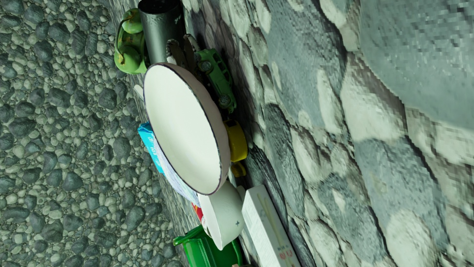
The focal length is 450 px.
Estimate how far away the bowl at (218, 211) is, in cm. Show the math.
Endpoints: (222, 184), (222, 250)
Actual size ≈ 10.1 cm
Size in the image = 250 - 184 = 66 px
Distance = focal length × actual size / size in the image = 450 × 10.1 / 66 = 68.9 cm
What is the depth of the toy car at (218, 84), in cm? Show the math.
Endpoints: (199, 50), (233, 112)
Actual size ≈ 9.1 cm
Size in the image = √((233 - 199)² + (112 - 50)²) = 71 px
Distance = focal length × actual size / size in the image = 450 × 9.1 / 71 = 57.7 cm
